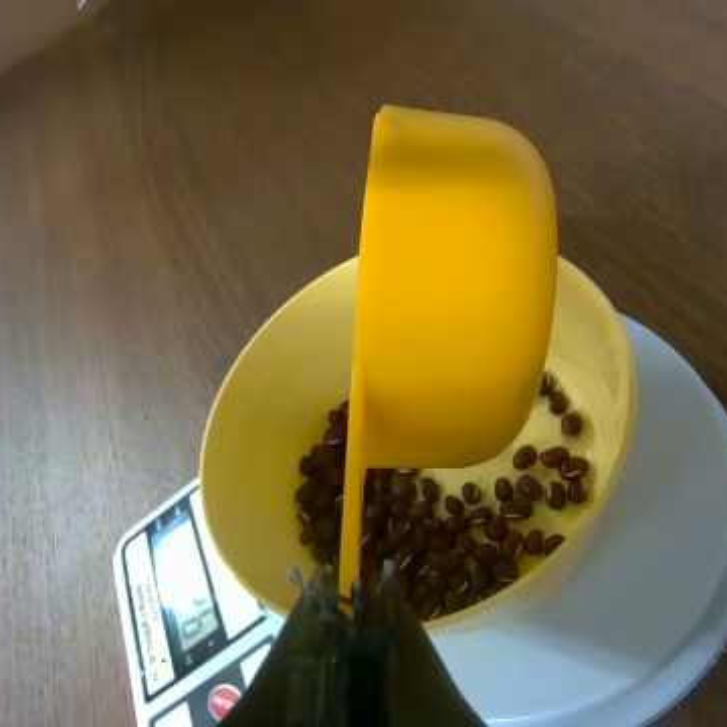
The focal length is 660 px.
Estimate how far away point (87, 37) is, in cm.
73.6
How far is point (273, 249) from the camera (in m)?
0.376
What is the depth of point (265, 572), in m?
0.170
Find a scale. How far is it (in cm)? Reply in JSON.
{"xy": [616, 645], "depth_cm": 16.3}
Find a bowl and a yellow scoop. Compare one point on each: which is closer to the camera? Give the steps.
Bowl: at (289, 376), depth ≈ 21.6 cm
Yellow scoop: at (455, 301), depth ≈ 11.0 cm
Compare the depths: 11.0 < 21.6
Closer to the camera: yellow scoop
